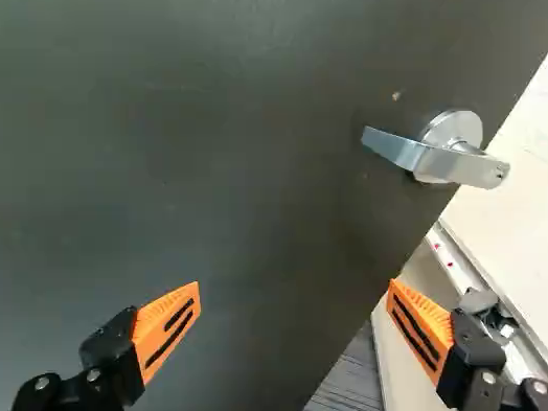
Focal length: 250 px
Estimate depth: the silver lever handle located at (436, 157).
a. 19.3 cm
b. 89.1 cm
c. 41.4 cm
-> a
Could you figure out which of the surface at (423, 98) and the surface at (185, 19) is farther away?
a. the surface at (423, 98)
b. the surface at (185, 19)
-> a
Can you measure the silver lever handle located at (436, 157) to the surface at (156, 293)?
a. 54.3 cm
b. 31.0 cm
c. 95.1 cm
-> b
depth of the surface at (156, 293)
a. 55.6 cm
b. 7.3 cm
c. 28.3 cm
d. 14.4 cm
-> c
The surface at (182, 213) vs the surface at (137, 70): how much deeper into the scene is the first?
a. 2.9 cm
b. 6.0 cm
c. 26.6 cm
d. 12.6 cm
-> b
